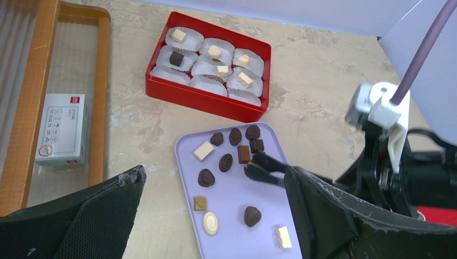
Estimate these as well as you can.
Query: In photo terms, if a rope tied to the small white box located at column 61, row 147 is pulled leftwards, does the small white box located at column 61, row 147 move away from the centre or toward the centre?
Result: Away from the centre.
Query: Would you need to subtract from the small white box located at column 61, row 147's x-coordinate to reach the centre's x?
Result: No.
